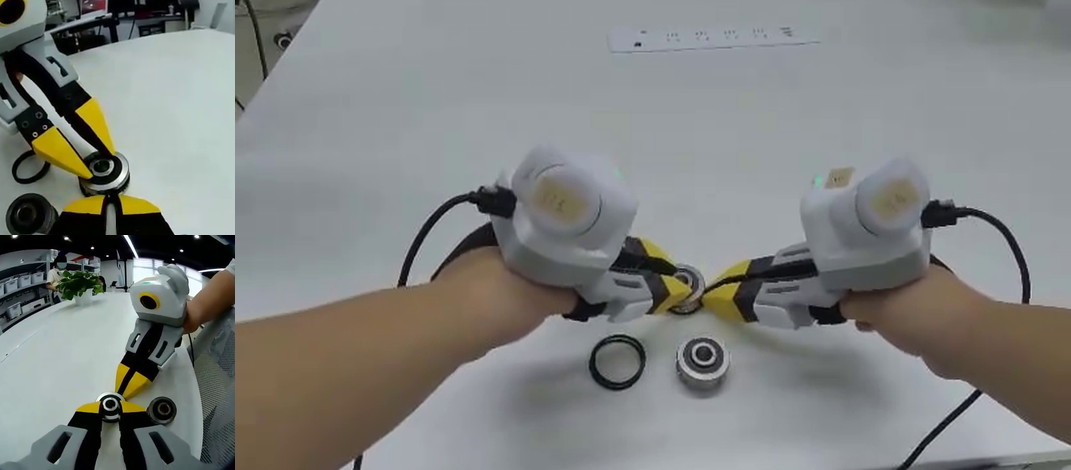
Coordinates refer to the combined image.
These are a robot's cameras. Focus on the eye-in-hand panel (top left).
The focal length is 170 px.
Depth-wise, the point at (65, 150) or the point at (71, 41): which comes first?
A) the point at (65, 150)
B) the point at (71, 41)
A
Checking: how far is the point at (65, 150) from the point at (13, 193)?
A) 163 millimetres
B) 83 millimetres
B
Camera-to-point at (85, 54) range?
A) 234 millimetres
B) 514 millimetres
B
